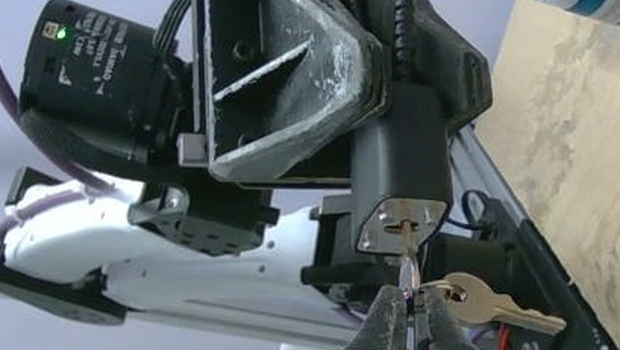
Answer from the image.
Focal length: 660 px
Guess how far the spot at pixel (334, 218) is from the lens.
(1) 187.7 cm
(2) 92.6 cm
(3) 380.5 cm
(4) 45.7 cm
4
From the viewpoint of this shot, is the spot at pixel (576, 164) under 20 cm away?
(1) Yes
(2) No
2
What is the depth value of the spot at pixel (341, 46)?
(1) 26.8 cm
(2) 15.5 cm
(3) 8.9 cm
2
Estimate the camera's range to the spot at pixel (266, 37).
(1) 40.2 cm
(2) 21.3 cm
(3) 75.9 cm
2
